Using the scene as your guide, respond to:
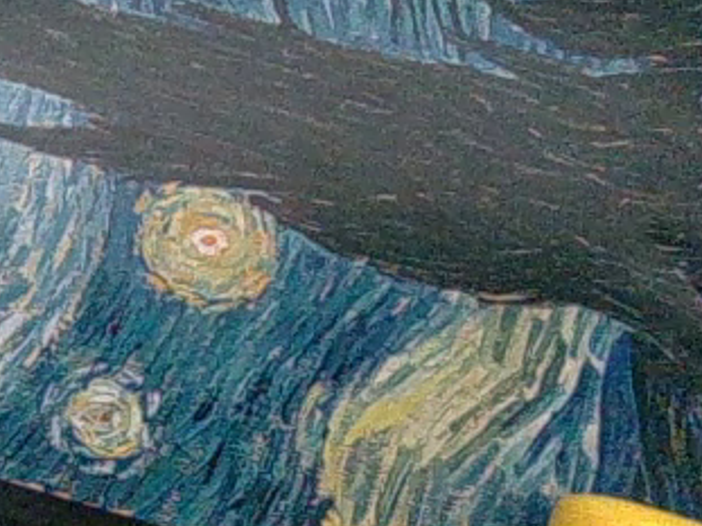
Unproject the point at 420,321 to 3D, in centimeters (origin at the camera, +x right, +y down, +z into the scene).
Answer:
(0.8, 0.7, 10.8)

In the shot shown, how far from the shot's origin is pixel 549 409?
0.357 ft

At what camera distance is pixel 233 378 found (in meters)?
0.104

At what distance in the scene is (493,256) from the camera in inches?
4.43

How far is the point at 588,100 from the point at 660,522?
54mm

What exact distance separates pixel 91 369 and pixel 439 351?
4.0cm

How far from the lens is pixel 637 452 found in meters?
0.110

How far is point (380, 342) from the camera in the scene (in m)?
0.107

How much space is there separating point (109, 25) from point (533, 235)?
0.059m

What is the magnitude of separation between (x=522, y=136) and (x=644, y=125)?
1.7cm

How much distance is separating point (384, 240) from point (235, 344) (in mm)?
22

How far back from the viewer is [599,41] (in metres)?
0.122

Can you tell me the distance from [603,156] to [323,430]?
0.165 feet

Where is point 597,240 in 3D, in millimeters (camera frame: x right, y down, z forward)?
(30, -3, 117)

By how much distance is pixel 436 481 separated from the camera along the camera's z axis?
0.346ft

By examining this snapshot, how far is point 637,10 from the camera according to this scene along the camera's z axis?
4.88 inches

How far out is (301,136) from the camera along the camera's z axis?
11.0cm

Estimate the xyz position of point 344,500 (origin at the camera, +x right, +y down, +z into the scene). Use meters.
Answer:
(-0.001, 0.027, 0.104)
